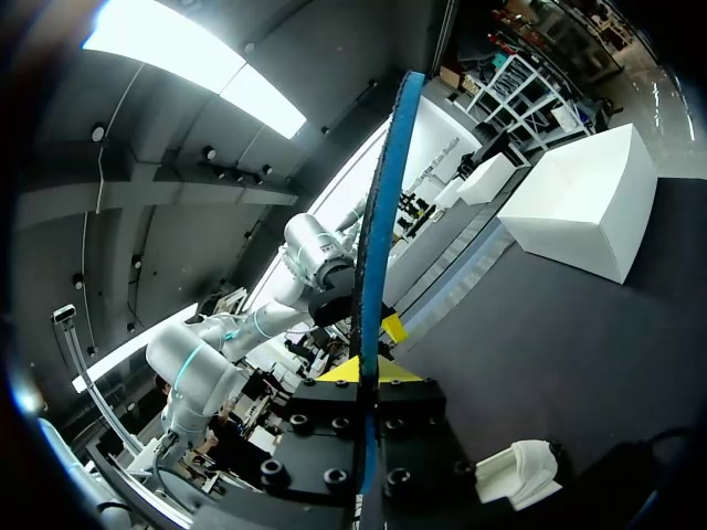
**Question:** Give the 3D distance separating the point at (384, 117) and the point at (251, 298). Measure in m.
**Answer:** 5.11 m

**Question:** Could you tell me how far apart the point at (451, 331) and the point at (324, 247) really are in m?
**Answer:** 0.45 m

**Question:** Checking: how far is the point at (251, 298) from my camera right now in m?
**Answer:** 5.10 m

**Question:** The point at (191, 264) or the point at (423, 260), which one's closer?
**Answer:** The point at (423, 260)

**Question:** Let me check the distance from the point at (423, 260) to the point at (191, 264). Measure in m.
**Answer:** 4.09 m

